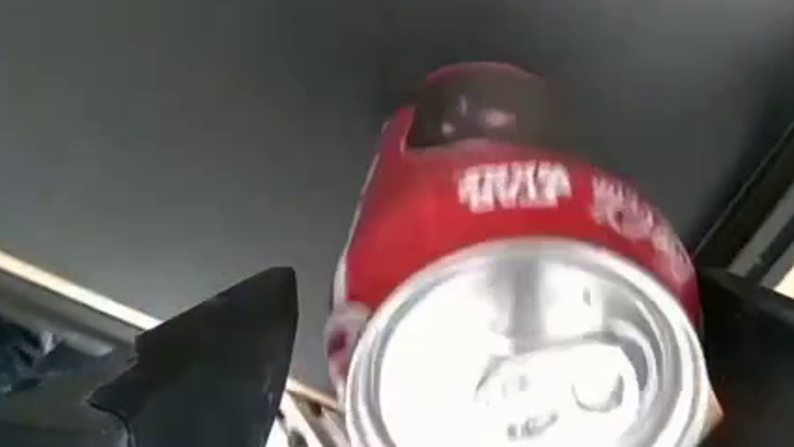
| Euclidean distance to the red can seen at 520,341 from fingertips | 0.027 m |
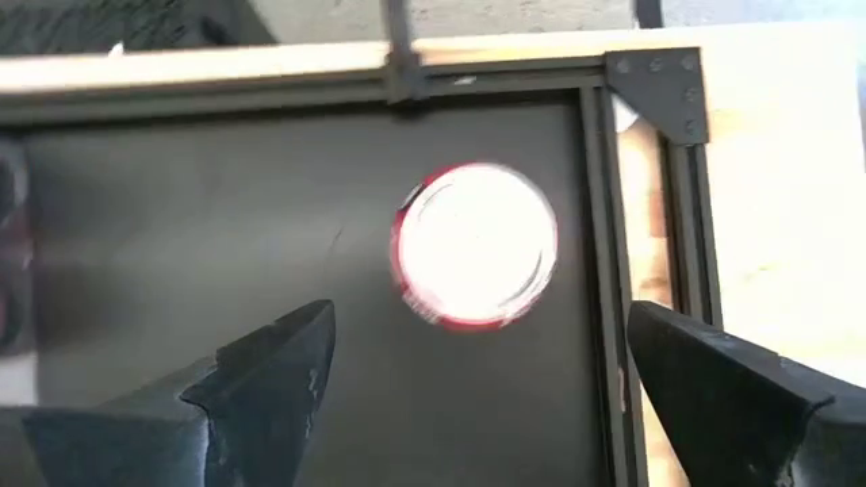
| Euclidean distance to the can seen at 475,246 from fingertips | 0.050 m |
